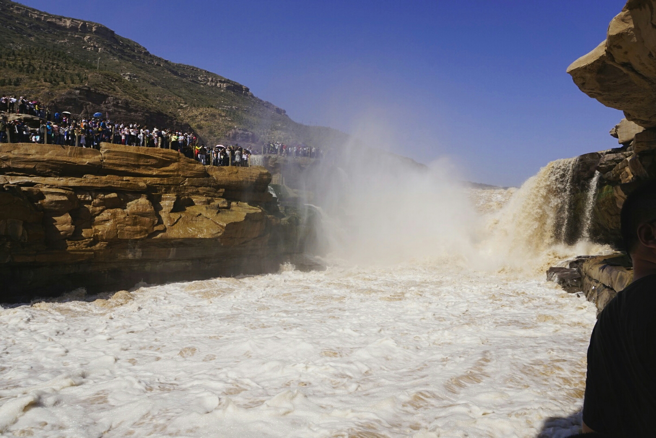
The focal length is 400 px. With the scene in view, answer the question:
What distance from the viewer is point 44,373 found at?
5.36 m

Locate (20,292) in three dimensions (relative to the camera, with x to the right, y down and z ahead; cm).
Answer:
(-717, 172, 932)

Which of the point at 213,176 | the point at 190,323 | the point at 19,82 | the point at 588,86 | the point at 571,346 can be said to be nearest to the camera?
the point at 588,86

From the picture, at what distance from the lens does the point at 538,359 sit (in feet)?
16.0

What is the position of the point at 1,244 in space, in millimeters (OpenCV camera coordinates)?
(-7039, 547, 8617)

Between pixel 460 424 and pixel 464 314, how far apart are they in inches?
198

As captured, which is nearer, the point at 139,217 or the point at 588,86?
the point at 588,86

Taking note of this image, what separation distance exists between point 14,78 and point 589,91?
35.0 m

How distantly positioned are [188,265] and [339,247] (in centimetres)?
748

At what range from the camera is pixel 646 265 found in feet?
4.23

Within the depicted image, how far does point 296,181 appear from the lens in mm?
24172

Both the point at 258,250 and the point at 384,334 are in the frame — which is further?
the point at 258,250

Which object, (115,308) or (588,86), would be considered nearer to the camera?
(588,86)

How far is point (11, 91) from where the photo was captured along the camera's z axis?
26016 mm

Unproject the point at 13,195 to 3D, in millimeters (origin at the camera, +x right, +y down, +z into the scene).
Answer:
(-6705, -506, 8516)

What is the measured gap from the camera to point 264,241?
44.1 feet

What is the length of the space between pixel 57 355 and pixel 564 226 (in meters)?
14.6

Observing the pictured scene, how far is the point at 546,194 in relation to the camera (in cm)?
1392

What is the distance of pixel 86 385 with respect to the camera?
15.8 ft

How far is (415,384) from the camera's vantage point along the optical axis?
4.41 meters

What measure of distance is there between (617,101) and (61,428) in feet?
22.0

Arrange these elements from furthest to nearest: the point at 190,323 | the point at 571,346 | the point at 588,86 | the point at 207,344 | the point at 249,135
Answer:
the point at 249,135 > the point at 190,323 > the point at 207,344 > the point at 571,346 > the point at 588,86

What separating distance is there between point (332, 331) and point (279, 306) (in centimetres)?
257
